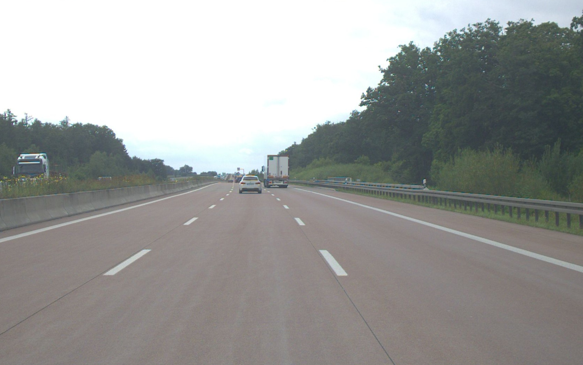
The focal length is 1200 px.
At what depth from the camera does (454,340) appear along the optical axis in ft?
36.7

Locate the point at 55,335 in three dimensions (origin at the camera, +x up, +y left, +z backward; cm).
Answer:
(-143, 223, -1133)

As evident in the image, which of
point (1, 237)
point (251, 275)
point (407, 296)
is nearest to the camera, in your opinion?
point (407, 296)

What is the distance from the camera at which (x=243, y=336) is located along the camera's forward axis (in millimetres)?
11298

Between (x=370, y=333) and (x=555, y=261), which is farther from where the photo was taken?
(x=555, y=261)

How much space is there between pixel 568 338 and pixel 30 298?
662 cm

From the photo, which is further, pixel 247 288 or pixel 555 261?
pixel 555 261

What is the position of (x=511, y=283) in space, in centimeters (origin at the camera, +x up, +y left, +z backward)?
(-140, -307, -1686)

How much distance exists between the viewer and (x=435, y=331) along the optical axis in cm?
1184

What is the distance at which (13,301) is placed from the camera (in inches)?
560

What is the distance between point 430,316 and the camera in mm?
13064

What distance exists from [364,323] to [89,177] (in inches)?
1531

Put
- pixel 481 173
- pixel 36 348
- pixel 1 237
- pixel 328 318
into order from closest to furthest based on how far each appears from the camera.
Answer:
pixel 36 348
pixel 328 318
pixel 1 237
pixel 481 173

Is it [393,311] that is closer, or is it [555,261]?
[393,311]

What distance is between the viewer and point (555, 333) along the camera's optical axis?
11.8 m

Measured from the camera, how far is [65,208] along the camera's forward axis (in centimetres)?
4076

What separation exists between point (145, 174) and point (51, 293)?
57400 mm

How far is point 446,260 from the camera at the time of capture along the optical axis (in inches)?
834

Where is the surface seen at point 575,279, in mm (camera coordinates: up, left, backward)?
(-1400, -4129, -17561)

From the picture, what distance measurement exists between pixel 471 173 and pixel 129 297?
5307cm

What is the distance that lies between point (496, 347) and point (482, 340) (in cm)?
46

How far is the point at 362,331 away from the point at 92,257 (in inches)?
413

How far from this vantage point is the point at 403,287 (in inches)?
638
